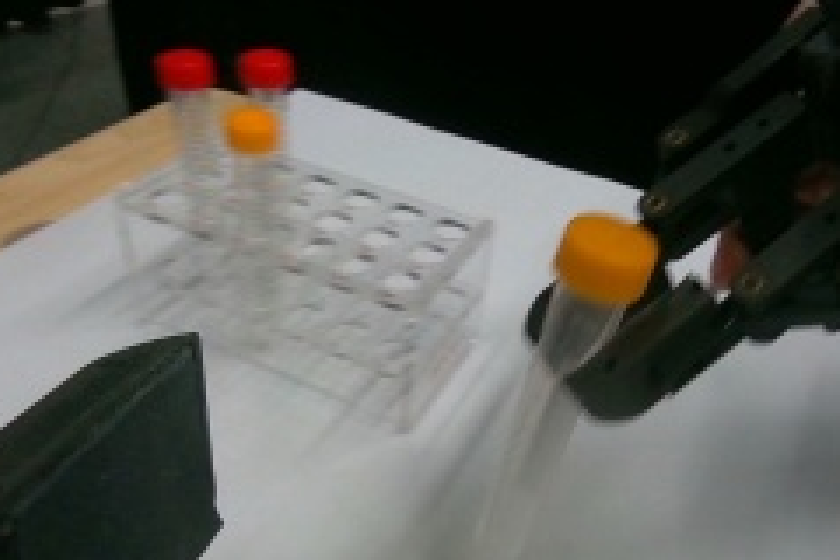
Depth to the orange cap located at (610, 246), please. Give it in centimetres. Close to 16.6 centimetres.
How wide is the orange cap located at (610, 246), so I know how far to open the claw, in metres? It measures about 0.021 metres.
